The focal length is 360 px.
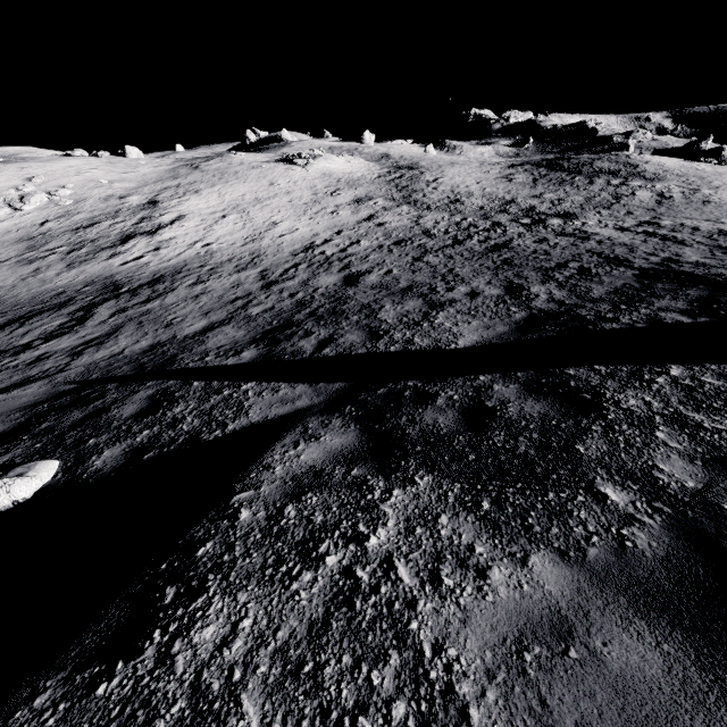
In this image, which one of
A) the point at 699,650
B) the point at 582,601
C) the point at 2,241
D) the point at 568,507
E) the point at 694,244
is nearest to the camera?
the point at 699,650

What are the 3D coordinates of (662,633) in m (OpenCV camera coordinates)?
(1.38, 1.25, 1.68)

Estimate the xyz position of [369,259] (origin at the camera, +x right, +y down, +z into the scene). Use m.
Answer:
(0.25, -4.19, 14.66)

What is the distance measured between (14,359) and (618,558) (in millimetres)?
13518

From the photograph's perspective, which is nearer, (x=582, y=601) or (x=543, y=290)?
(x=582, y=601)

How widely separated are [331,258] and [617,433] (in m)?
13.8

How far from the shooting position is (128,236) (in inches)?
827

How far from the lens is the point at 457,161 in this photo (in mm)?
44875

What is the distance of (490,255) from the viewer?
43.1 ft

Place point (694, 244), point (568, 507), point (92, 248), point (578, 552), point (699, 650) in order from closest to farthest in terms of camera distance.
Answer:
point (699, 650), point (578, 552), point (568, 507), point (694, 244), point (92, 248)

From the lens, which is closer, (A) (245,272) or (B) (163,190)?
(A) (245,272)

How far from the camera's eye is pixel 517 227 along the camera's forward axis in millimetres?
17625

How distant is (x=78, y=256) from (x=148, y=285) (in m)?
7.72

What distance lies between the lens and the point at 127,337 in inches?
404

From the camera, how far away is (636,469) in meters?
2.79

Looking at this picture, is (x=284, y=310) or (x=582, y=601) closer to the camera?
(x=582, y=601)

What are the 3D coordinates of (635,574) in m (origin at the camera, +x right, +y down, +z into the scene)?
(1.50, 1.16, 2.00)

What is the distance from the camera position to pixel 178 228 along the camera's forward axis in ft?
72.2

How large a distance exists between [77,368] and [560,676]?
34.6 feet

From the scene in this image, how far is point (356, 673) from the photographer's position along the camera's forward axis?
5.33 ft

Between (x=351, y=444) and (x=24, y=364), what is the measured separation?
10.5 meters

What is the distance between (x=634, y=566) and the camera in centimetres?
205

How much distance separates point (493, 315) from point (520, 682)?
6913 millimetres
